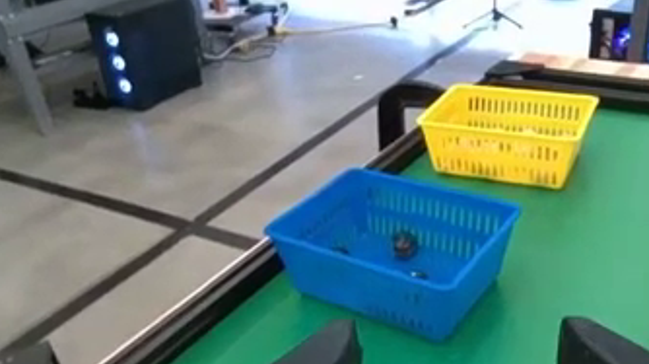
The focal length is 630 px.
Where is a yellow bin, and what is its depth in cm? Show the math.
Pixel: (504, 135)
Opposite edges: (420, 125), (580, 143)
Apparent size = √((580 - 420)² + (143 - 125)²) = 161 px
Real size ≈ 15.4 cm
Depth = focal length · real size / apparent size = 630 · 15.4 / 161 = 60.3 cm
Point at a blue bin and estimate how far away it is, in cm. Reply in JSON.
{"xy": [414, 292], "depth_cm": 40.8}
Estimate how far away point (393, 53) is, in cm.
339.2
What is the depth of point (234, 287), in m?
0.48
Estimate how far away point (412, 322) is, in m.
0.43
